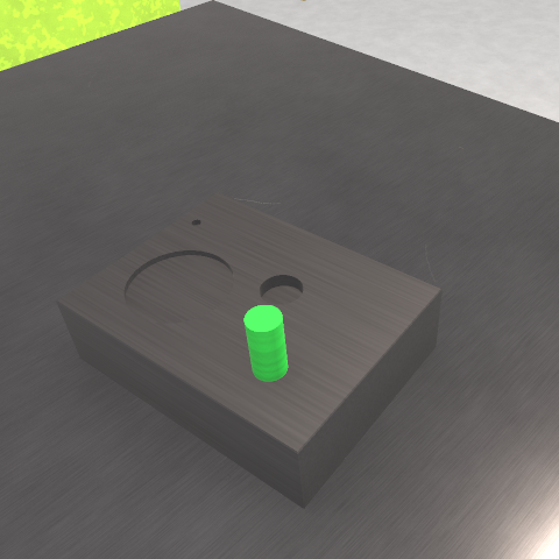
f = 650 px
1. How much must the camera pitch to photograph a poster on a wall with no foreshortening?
41°
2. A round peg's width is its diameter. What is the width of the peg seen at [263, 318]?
1.4cm
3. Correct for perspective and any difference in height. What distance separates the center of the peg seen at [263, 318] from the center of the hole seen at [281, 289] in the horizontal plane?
4.7cm
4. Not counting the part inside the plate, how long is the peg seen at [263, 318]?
2.8cm
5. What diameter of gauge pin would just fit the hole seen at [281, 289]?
2.0cm
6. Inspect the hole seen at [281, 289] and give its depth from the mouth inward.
0.7cm
